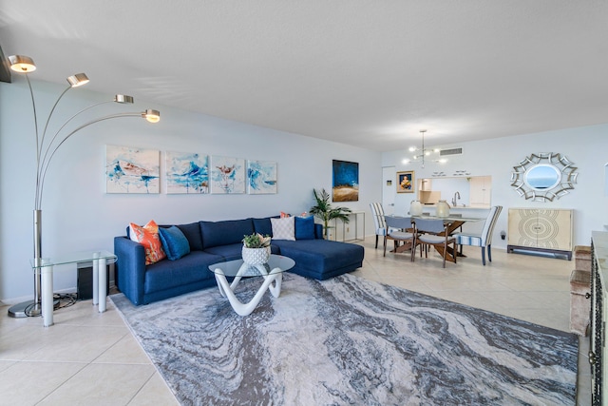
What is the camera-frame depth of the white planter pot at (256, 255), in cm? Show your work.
Edges: (241, 254), (270, 254)
Actual size across the view ~ 31.7 cm
Apparent size = 270 - 241 = 29 px
Focal length ~ 280 px
Distance from the camera = focal length * actual size / apparent size = 280 * 31.7 / 29 = 306.1 cm
